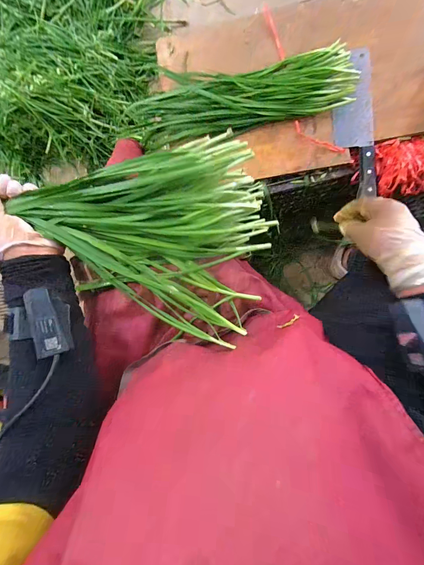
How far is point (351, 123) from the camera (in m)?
0.471
